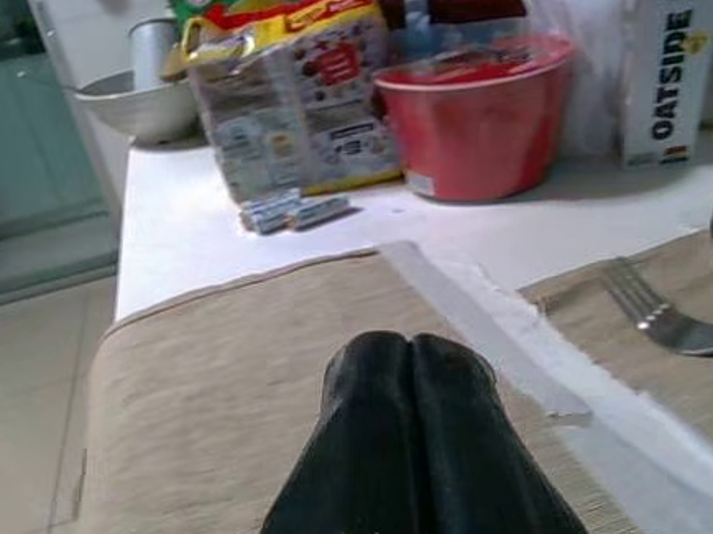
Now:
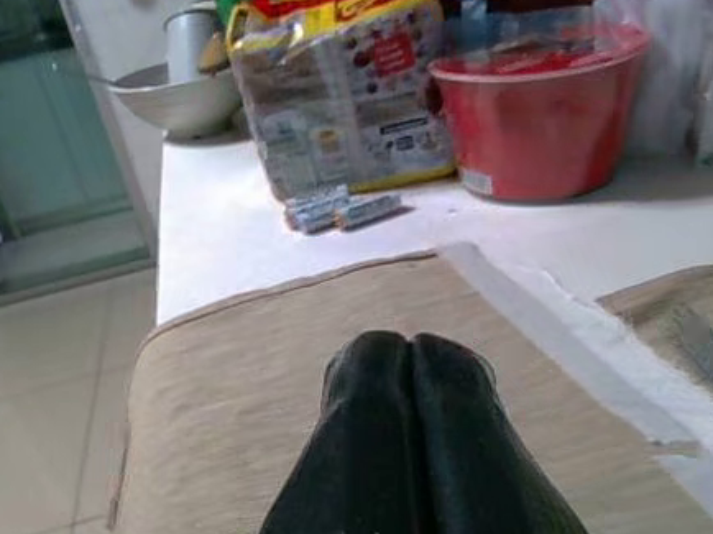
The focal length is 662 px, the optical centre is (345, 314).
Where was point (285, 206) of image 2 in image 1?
[240, 208]
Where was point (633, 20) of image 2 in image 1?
[561, 31]
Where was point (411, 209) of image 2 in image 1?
[359, 210]
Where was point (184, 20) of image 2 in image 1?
[148, 29]
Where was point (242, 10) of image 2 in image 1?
[196, 23]
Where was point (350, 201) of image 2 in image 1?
[302, 203]
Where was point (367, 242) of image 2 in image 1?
[314, 241]
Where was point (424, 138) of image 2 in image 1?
[372, 143]
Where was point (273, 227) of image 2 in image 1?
[229, 228]
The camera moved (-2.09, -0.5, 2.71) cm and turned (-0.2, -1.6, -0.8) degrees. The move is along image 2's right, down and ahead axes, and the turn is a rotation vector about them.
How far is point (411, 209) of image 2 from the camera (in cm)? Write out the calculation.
Match in image 1: (359, 210)
Lens distortion: small
Without the rotation = (359, 210) rotated by (0.2, 1.6, 0.8) degrees = (379, 208)
Disparity in x = 379 - 411 = -32 px
Pixels from centre = 379 - 345 = 34 px
Depth = (focal length · move right - pixels from centre · move ahead) / disparity = (662 · (-2.09) - 34 · 2.71) / (-32) = (-1383.58 - 92.14) / (-32) = -1475.72 / (-32) = 46.1 cm
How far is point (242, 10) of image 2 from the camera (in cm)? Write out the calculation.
Match in image 1: (196, 23)
Lens distortion: small
Without the rotation = (196, 23) rotated by (0.2, 1.6, 0.8) degrees = (219, 20)
Disparity in x = 219 - 242 = -23 px
Pixels from centre = 219 - 345 = -126 px
Depth = (focal length · move right - pixels from centre · move ahead) / disparity = (662 · (-2.09) - (-126) · 2.71) / (-23) = (-1383.58 - (-341.46)) / (-23) = -1042.12 / (-23) = 45.3 cm
